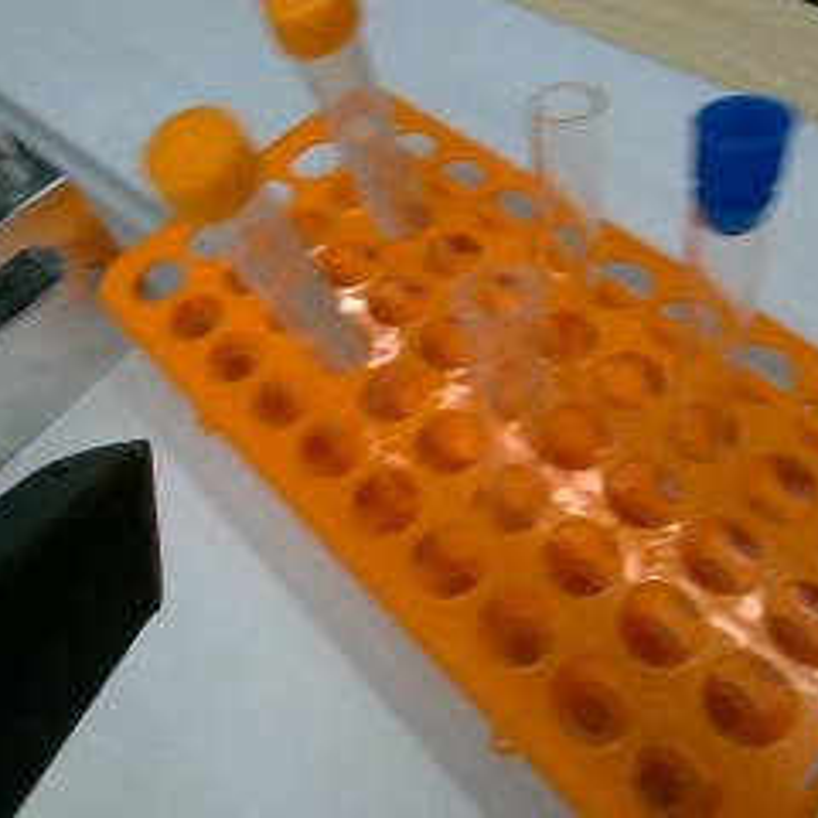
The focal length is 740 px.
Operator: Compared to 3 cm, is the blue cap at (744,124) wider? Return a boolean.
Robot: false
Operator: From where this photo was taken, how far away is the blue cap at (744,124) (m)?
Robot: I'd say 0.120 m.
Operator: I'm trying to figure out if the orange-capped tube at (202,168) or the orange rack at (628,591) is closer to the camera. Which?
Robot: Going with the orange-capped tube.
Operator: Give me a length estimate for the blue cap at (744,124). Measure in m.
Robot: close to 0.022 m
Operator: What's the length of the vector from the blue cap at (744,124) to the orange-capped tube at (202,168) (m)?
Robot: Close to 0.094 m.
